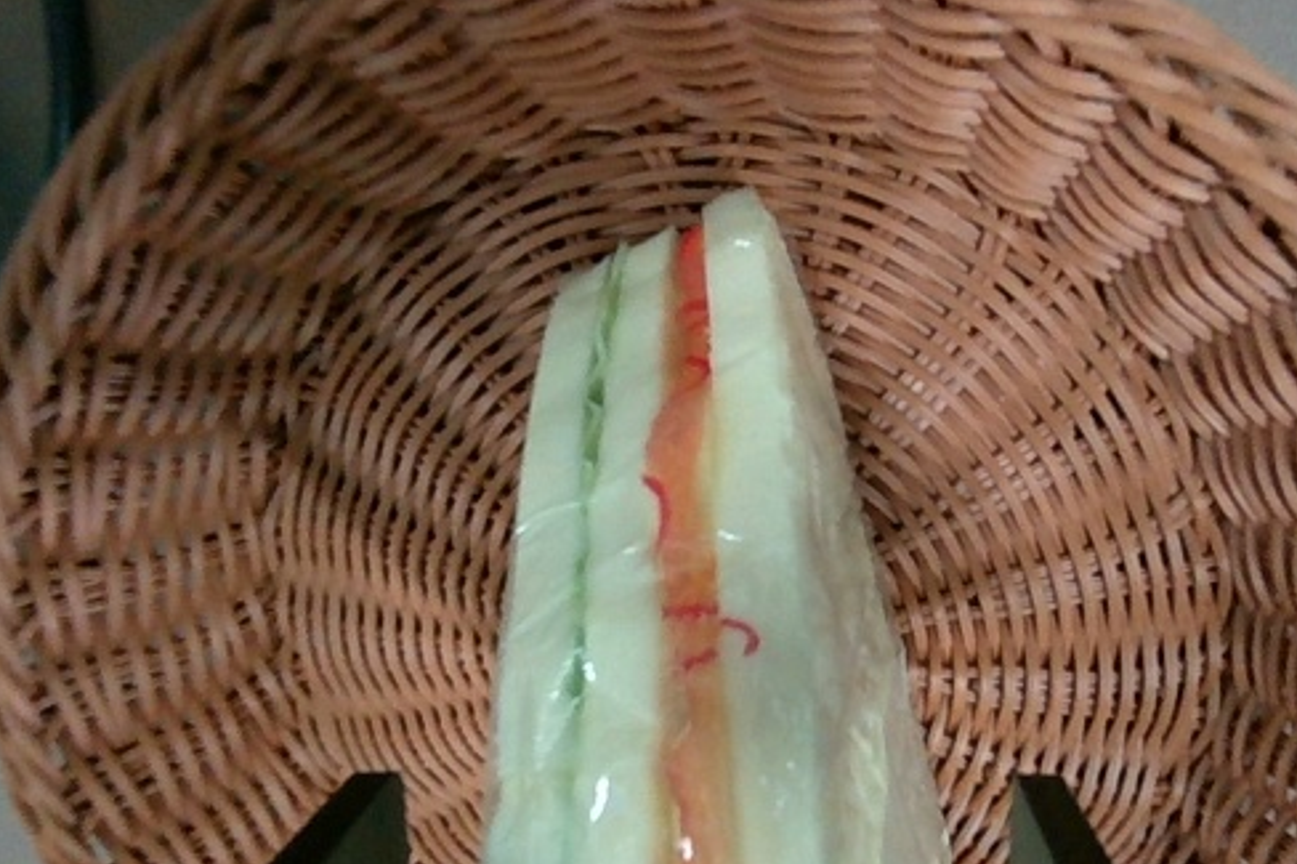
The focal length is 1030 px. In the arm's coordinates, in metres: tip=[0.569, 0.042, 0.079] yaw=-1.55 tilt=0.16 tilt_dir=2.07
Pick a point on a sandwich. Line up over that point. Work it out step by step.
Sandwich: at (695, 711)
Going straight down, the gripper lands at: (717, 787)
Error right in the picture ≈ 0.003 m
Error up in the picture ≈ 0.025 m
Picture right, in the arm's axes = (cos(yaw), sin(yaw)) = (cos(-1.55), sin(-1.55)) = (0.021, -1.000)
Picture up, in the arm's axes = (-sin(yaw), cos(yaw)) = (1.000, 0.021)
Move = error right × picture right + error up × picture up = 0.003 × (0.021, -1.000) + 0.025 × (1.000, 0.021) = (0.025, -0.002) m
Target = tip + move = (0.569, 0.042) + (0.025, -0.002) = (0.594, 0.040) m
Length of the move = √(0.025² + (-0.002)²) = 0.025 m
Lined up already (within 0.02 m)? 0.025 ≥ 0.02, so no
